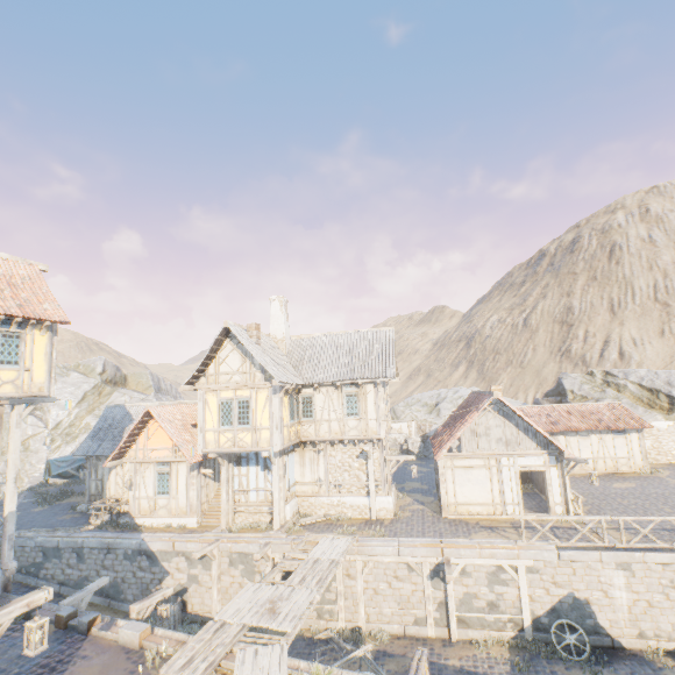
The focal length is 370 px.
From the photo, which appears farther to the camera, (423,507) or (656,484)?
(656,484)

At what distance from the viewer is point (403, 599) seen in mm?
15060

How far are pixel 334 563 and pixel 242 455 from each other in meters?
7.96

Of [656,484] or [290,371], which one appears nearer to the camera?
[290,371]

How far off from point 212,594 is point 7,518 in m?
8.52

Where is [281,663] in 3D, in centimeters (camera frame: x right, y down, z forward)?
(-133, 772, 875)

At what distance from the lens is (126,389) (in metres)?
46.8

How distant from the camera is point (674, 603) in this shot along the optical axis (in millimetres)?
13159

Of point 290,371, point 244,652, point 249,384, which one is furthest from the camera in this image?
point 290,371

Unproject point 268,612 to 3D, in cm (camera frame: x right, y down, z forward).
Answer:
(-200, 799, 1075)

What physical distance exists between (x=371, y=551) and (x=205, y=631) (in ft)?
24.2

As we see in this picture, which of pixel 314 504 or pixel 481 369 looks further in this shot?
pixel 481 369

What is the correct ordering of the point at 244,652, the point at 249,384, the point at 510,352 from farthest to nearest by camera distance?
the point at 510,352, the point at 249,384, the point at 244,652

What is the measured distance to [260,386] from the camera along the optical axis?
1753 centimetres

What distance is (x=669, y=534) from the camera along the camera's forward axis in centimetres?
1485

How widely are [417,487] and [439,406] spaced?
1623 centimetres

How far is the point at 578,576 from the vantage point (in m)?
13.9

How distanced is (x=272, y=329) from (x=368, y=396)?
7067 millimetres

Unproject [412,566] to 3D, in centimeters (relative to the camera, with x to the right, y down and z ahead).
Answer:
(306, 937, 1509)

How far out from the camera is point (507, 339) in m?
72.9

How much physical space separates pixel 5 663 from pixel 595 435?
101ft

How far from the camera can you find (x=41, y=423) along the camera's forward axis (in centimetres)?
4036

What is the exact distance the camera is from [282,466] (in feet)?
60.9
